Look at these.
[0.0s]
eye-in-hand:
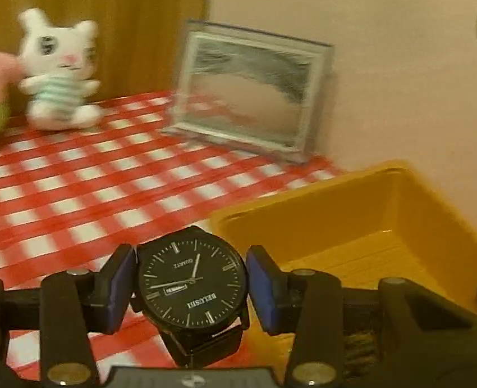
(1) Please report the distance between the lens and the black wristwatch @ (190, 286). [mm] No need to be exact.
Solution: 125
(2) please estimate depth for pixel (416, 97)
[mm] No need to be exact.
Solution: 504
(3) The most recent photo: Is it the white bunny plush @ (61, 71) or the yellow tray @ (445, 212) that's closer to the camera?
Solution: yellow tray
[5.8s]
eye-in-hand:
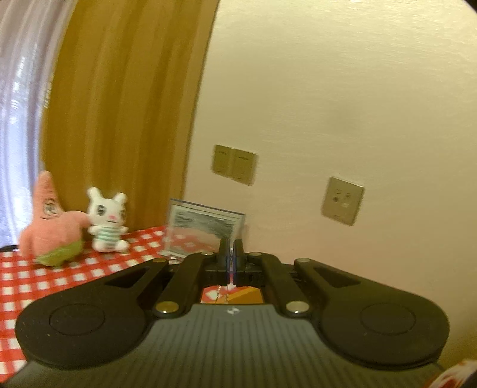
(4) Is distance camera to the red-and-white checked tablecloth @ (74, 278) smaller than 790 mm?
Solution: yes
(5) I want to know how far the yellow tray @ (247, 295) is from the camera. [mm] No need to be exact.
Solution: 407
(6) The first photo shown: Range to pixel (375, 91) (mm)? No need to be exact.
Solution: 550
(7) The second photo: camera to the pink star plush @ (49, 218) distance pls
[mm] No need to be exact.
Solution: 411
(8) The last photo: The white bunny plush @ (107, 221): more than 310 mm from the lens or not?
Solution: yes
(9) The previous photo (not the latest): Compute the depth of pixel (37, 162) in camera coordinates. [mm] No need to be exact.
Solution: 503
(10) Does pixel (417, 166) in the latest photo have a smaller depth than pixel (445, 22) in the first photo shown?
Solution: yes
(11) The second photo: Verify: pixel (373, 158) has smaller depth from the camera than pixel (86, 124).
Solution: yes
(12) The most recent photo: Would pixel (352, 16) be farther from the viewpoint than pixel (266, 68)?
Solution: no
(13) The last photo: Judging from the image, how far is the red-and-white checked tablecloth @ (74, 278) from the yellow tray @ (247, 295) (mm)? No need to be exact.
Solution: 426
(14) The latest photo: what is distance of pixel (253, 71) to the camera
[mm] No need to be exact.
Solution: 584
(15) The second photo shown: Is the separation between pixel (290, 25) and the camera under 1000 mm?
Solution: yes
